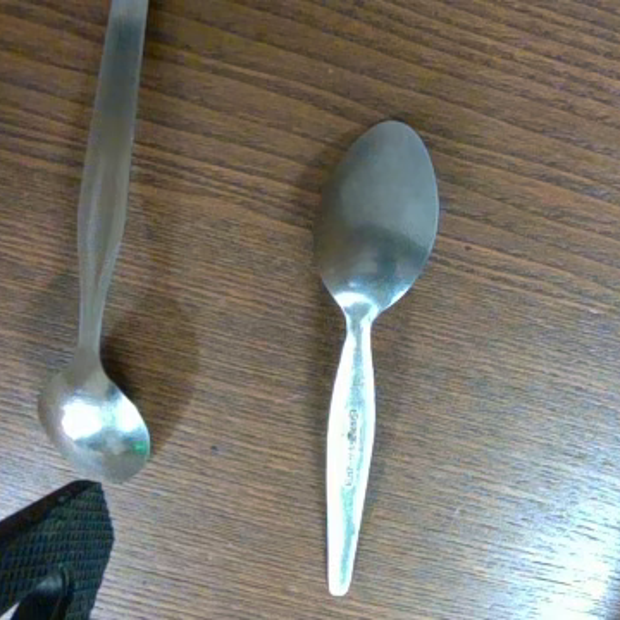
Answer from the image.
Prompt: Looking at the image, is the small long-handled spoon seen at (x=99, y=259) situated on the gripper's left or right?
(1) left
(2) right
Response: 1

Prompt: gripper to the large spoon seen at (x=364, y=328) move?? left right up down fwd back
Roughly is fine.
Response: Left 0 centimeters / up 1 centimeter / forward 5 centimeters.

Prompt: Tell me the along-axis distance from the gripper's tips to the small long-handled spoon seen at (x=99, y=259).
(1) 3 centimeters
(2) 5 centimeters
Response: 2

